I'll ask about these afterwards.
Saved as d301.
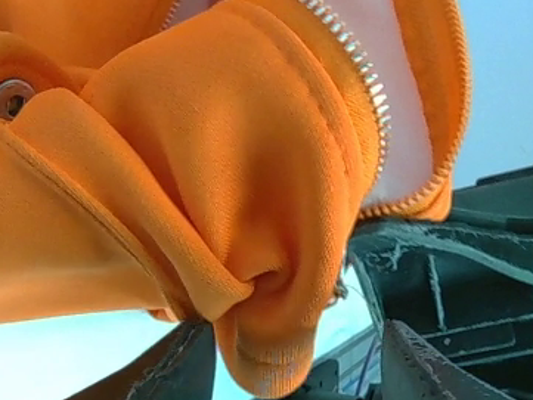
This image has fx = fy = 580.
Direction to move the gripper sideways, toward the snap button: left.
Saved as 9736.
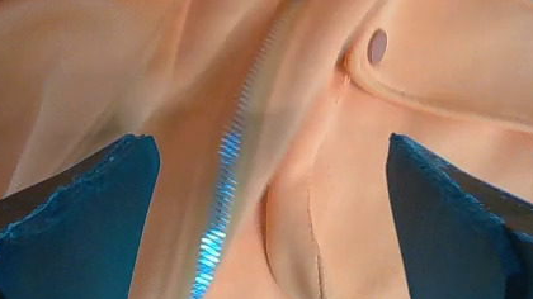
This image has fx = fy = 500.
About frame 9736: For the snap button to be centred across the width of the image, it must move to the left.
